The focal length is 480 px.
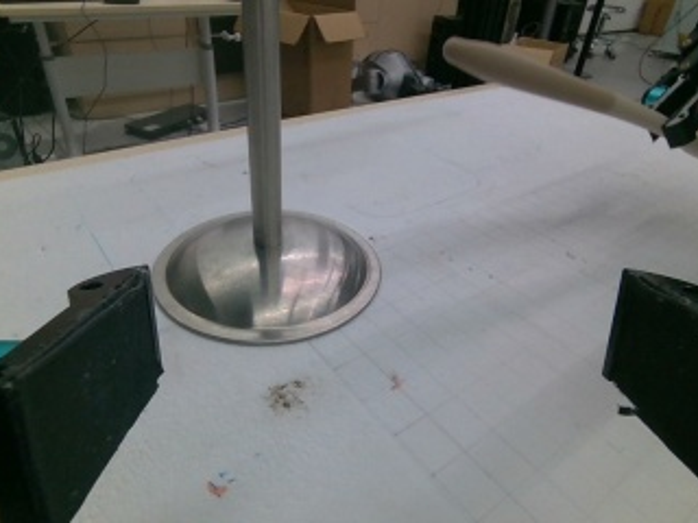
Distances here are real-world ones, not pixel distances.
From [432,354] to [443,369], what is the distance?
1.2 cm

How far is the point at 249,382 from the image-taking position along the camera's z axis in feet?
0.79

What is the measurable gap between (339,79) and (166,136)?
2.965 ft

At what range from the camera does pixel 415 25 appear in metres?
3.13

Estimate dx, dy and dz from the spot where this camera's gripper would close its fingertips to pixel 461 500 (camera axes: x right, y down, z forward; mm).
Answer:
(40, 91, 82)

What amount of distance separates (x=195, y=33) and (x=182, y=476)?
2293 mm

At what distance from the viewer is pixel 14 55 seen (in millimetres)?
2288

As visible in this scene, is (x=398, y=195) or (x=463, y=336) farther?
(x=398, y=195)

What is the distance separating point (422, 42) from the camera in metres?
3.22

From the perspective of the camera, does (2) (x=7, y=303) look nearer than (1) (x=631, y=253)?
Yes

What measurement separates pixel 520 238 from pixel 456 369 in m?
0.16

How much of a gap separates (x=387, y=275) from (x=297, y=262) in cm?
6.1

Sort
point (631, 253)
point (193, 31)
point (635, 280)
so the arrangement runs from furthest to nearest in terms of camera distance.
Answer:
point (193, 31)
point (631, 253)
point (635, 280)

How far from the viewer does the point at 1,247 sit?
0.32m

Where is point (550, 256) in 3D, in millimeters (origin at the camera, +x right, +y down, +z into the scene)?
(149, -4, 353)

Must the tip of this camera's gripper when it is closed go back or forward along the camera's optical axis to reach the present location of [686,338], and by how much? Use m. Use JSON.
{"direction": "back", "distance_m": 0.038}

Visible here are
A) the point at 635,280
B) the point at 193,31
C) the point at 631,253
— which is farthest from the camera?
the point at 193,31

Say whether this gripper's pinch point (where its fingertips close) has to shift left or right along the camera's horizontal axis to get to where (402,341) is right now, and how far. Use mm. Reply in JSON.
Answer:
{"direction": "right", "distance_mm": 24}

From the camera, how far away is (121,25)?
6.591ft

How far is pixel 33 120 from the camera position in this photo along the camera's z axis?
240.4 cm

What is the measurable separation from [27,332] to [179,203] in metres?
0.16

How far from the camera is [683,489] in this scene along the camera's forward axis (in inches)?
8.12

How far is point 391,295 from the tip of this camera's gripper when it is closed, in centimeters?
19.2

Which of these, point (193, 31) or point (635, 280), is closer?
point (635, 280)

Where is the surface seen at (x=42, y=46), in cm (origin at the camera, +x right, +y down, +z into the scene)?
(-112.1, -78.7, 168.3)

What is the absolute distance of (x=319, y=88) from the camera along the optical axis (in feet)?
7.79

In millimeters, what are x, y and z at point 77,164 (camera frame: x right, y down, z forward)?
(-259, -93, 442)
